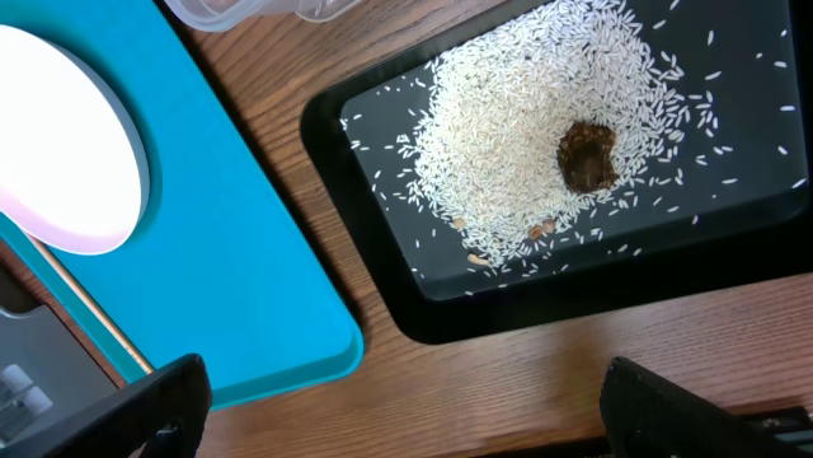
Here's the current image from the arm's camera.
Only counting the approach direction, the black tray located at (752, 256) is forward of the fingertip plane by 145 millimetres.
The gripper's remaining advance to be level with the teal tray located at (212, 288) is 250 millimetres.
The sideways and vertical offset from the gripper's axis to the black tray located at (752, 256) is 209 millimetres to the right and 46 millimetres down.
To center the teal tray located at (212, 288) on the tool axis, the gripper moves 178 millimetres to the left and 138 millimetres down.
